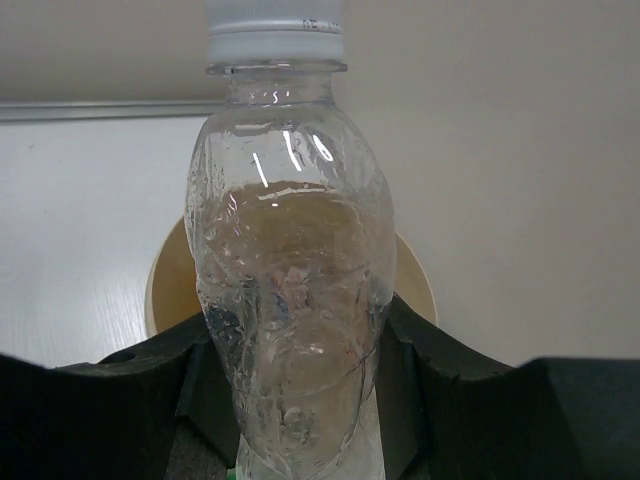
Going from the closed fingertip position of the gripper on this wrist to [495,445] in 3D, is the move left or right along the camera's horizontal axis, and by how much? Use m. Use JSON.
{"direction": "right", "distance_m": 0.025}

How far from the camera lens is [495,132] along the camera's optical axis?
48.0 centimetres

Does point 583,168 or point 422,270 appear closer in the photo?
point 422,270

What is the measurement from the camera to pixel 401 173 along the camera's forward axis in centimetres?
64.4

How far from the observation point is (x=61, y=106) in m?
0.658

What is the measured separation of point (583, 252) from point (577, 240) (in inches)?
0.55

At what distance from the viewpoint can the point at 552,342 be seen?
0.461m

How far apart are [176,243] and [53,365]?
25.9 cm

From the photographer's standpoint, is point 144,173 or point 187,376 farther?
point 144,173

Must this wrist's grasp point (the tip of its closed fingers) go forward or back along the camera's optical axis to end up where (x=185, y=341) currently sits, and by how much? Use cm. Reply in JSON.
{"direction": "back", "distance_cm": 6.4}

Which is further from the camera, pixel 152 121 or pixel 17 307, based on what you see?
pixel 152 121

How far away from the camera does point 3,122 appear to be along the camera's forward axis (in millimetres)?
600

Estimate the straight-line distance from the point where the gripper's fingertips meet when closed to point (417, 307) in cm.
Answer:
23.7

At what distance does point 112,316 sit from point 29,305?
0.092 metres

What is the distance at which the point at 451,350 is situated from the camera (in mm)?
81

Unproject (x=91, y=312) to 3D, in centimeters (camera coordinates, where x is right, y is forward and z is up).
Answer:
(-29.4, 48.1, -9.3)

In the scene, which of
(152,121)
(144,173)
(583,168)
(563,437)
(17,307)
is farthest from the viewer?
(152,121)

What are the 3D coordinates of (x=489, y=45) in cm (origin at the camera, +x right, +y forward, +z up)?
(19.2, 46.5, 22.9)

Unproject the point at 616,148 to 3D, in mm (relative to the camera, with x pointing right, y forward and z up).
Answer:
(277, 374, 86)

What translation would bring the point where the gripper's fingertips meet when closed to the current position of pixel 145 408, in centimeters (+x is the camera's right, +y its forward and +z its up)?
(-2.1, -9.2, -0.6)

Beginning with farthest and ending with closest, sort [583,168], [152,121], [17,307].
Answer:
1. [152,121]
2. [17,307]
3. [583,168]

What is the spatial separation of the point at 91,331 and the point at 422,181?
1.622 ft

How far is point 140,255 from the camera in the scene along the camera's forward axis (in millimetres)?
543

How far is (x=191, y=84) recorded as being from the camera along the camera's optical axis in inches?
29.86

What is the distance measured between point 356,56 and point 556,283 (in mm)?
497

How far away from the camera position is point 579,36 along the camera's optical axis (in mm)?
381

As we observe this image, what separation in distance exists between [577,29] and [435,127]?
0.686 ft
